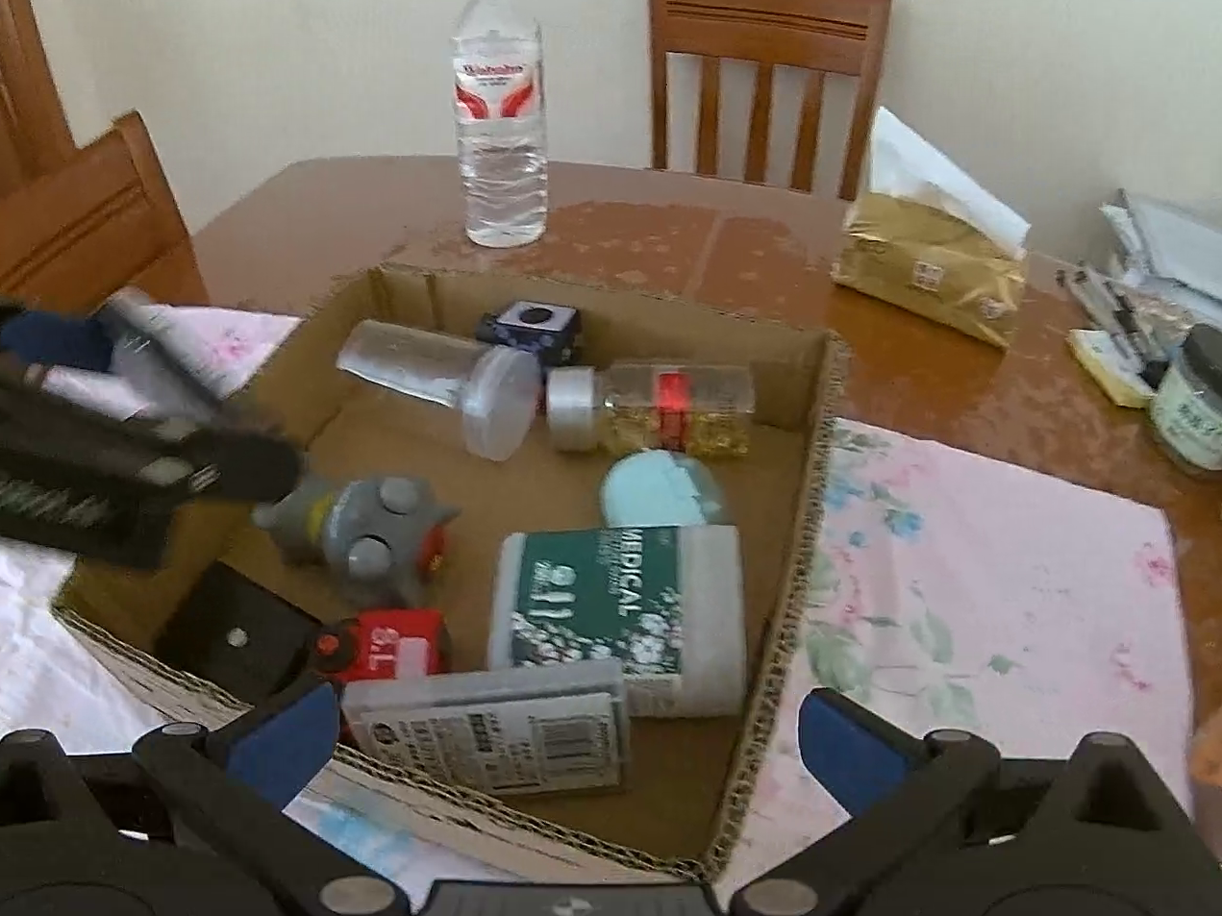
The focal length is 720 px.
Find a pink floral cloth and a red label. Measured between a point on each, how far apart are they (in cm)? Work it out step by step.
Pink floral cloth: at (1004, 603), depth ≈ 29.1 cm
Red label: at (672, 385), depth ≈ 31.0 cm
Offset across the image ≈ 18.6 cm
Depth offset = 31.0 - 29.1 = 1.9 cm
Straight-line distance = √(offset across the image² + depth offset²) = √(18.6² + 1.9²) = 18.7 cm
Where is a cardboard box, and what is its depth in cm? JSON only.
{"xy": [678, 820], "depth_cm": 23.2}
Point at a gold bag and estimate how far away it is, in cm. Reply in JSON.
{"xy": [912, 256], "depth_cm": 41.1}
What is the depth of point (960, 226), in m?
0.397
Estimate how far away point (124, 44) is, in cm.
123.0
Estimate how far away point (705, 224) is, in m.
0.525
